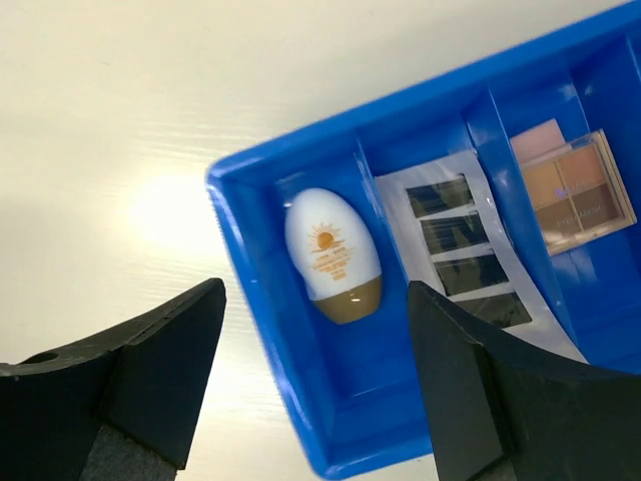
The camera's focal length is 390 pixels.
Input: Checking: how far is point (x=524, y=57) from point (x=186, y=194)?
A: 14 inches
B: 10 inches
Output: B
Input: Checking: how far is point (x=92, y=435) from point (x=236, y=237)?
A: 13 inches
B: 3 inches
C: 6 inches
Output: C
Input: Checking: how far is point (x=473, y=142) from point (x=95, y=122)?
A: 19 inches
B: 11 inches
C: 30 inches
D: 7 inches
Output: B
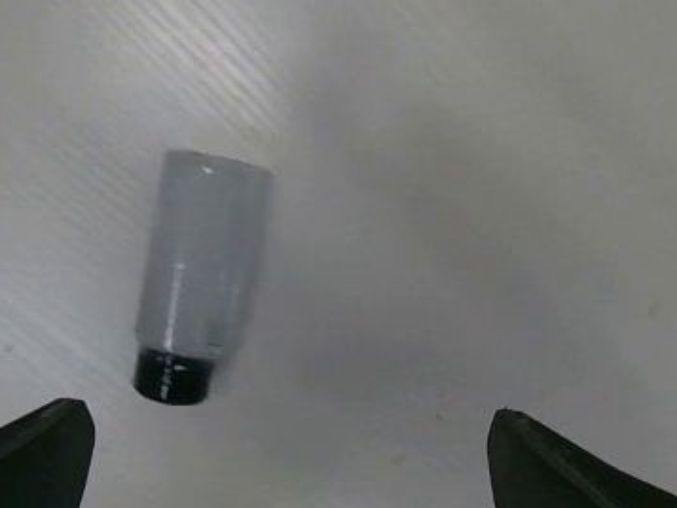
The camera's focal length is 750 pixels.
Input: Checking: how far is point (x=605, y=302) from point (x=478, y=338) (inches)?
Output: 2 inches
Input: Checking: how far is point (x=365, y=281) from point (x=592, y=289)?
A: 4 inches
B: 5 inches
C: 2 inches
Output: A
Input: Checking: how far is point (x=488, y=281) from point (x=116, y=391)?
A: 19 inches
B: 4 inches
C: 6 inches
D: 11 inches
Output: C
